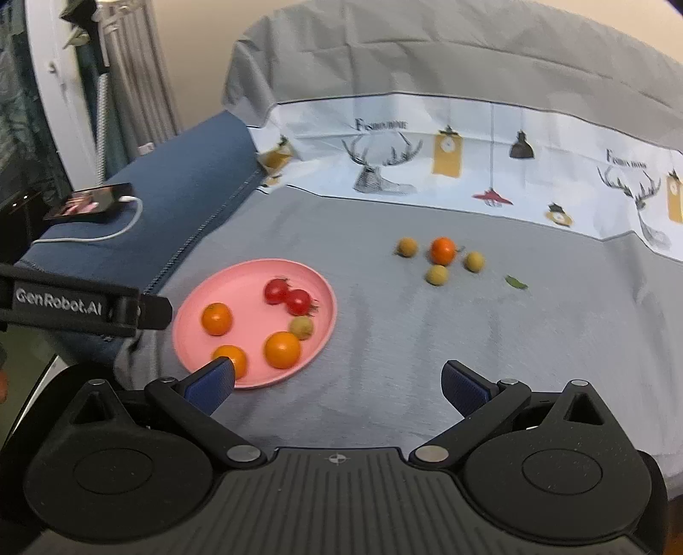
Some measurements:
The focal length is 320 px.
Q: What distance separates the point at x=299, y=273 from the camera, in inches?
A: 16.6
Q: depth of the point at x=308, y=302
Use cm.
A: 38.3
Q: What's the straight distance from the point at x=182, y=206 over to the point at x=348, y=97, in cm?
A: 43.8
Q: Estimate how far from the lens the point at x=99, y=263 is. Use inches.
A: 12.5
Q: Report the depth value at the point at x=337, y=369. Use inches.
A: 13.1
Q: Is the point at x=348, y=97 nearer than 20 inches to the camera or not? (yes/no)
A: No.
